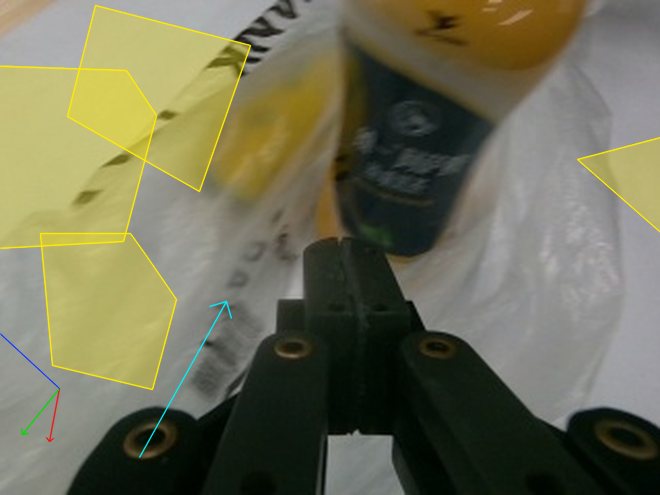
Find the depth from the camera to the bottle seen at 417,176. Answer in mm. Measured from the camera, the bottle seen at 417,176 is 137 mm away.
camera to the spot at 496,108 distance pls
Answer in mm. Measured from the camera, the spot at 496,108 is 117 mm away.
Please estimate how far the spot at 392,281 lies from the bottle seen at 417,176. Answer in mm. Measured in 3D, the distance from the spot at 392,281 to the bottle seen at 417,176 is 54 mm.
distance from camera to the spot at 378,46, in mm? The camera's distance to the spot at 378,46 comes out to 110 mm.
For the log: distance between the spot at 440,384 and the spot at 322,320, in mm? Between the spot at 440,384 and the spot at 322,320, the distance is 24 mm.
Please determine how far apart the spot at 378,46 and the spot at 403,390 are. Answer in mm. The distance of the spot at 378,46 from the spot at 403,390 is about 82 mm.
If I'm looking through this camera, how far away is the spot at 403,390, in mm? From where the picture was taken, the spot at 403,390 is about 71 mm away.
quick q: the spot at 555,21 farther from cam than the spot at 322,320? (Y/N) Y
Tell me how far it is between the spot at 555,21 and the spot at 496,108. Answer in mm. As the crow flies, the spot at 555,21 to the spot at 496,108 is 22 mm.
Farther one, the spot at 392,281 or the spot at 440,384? For the spot at 392,281 versus the spot at 440,384, the deeper object is the spot at 392,281.
